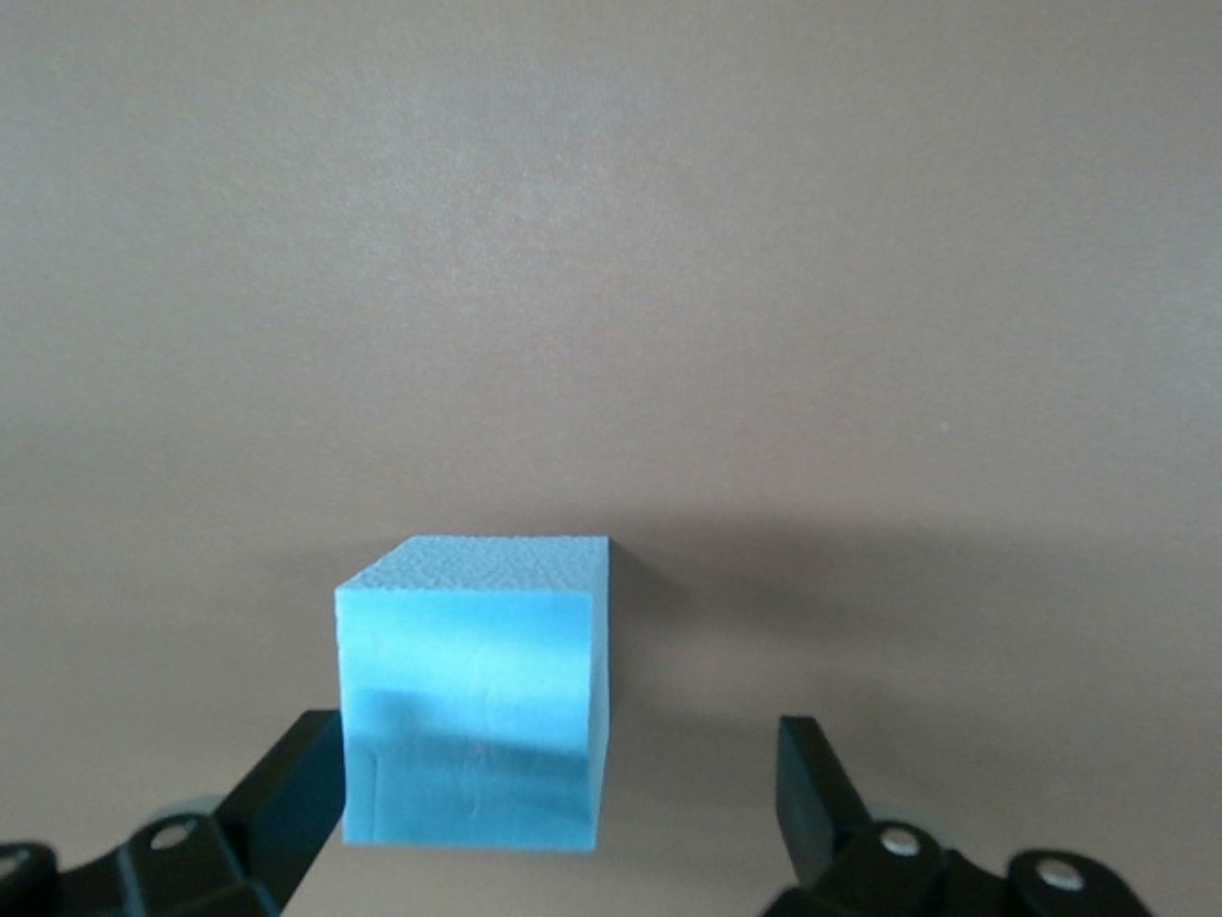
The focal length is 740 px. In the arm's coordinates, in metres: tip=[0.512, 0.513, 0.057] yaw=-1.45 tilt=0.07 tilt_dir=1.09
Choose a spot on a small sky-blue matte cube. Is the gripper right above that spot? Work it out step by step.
Small sky-blue matte cube: at (478, 698)
Going straight down, the gripper lands at: (567, 730)
Error right in the image ~ -0.018 m
Error up in the image ~ 0.010 m
Image right, in the arm's axes = (cos(yaw), sin(yaw)) = (cos(-1.45), sin(-1.45)) = (0.121, -0.993)
Image up, in the arm's axes = (-sin(yaw), cos(yaw)) = (0.993, 0.121)
Move = error right * image right + error up * image up = -0.018 * (0.121, -0.993) + 0.010 * (0.993, 0.121) = (0.008, 0.019) m
Target = tip + move = (0.512, 0.513) + (0.008, 0.019) = (0.520, 0.532) m
Length of the move = sqrt(0.008**2 + 0.019**2) = 0.021 m
Lined up (within 0.02 m)? 0.021 >= 0.02, so no
